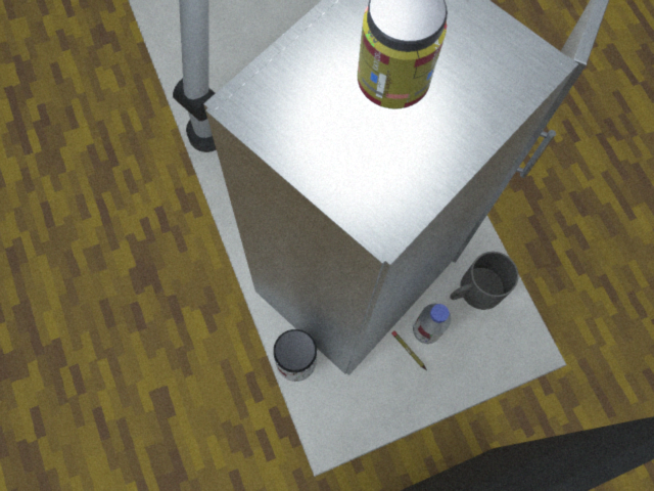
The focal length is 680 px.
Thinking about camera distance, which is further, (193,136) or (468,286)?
(193,136)

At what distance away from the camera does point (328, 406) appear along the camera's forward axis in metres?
1.218

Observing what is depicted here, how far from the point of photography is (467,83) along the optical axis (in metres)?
0.682

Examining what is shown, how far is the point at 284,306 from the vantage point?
1170 millimetres

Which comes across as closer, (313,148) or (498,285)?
(313,148)

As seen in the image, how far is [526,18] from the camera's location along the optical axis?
8.081 ft

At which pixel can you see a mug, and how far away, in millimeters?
[488, 278], 1302 millimeters

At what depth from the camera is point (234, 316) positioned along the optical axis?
2.071 metres

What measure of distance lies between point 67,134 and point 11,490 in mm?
1113

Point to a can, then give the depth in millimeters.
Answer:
(295, 355), 1137 millimeters

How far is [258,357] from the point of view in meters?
2.031

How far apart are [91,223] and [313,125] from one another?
166.8 cm

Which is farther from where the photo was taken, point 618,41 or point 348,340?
point 618,41

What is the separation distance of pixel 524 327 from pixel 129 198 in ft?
4.575

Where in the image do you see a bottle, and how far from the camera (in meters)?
(431, 323), 1.160 meters

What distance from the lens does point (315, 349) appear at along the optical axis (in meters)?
1.142

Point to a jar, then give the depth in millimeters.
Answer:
(400, 50), 578 millimeters

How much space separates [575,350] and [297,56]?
166.4 cm

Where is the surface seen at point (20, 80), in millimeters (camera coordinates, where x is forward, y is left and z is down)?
(2324, 1047, -564)

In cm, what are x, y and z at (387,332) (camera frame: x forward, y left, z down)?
(126.6, -11.3, 16.3)

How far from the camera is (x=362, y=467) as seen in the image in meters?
1.935
